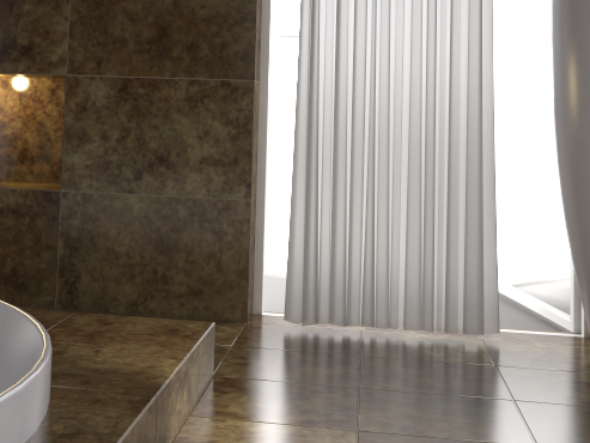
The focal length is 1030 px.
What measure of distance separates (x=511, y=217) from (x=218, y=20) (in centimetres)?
142

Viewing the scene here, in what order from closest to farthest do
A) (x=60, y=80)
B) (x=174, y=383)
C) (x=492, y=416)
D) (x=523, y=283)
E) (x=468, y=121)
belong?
(x=174, y=383)
(x=492, y=416)
(x=468, y=121)
(x=60, y=80)
(x=523, y=283)

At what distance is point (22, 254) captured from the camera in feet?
10.5

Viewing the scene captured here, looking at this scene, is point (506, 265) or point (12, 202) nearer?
point (12, 202)

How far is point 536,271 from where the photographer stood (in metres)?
3.66

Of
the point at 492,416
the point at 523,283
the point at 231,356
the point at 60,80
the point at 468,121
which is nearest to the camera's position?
the point at 492,416

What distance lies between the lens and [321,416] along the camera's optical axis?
223cm

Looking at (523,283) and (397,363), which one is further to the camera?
(523,283)

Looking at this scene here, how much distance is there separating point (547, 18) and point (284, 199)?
237 centimetres

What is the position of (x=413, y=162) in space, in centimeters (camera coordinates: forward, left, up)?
(303, -34, 17)

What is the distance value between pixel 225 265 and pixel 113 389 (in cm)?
133

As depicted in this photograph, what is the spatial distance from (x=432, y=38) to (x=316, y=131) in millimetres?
428

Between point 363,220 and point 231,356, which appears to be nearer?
point 231,356

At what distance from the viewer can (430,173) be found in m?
3.03

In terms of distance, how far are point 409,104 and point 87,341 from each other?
127 cm

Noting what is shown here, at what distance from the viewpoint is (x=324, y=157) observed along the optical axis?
305cm

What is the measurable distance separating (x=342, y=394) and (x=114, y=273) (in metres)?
1.03

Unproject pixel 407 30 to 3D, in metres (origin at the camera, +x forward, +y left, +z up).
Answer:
(3.04, -0.33, 0.56)

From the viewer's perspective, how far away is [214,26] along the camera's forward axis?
309 cm

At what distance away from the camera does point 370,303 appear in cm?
306

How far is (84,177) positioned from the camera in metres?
3.16

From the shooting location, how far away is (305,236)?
3059 millimetres

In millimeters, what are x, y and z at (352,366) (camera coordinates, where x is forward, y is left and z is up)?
(2677, -135, -345)
